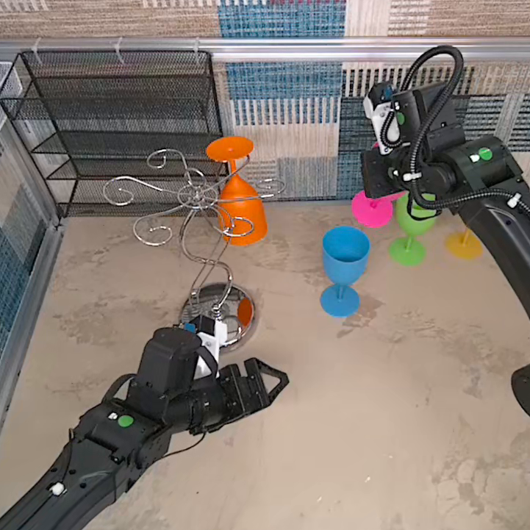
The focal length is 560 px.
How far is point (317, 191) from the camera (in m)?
1.261
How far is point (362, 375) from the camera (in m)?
0.966
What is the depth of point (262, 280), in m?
1.112
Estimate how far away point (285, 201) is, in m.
1.279
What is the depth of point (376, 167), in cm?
75.7
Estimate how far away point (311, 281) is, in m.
1.106
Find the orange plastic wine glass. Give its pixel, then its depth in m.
(242, 216), 0.936 m
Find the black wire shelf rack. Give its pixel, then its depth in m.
(106, 132), 1.122 m
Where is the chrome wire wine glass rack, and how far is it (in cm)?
(200, 201), 79.7 cm
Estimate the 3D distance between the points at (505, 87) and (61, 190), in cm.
94.7
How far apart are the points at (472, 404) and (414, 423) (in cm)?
10.6
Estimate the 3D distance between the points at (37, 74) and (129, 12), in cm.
20.1
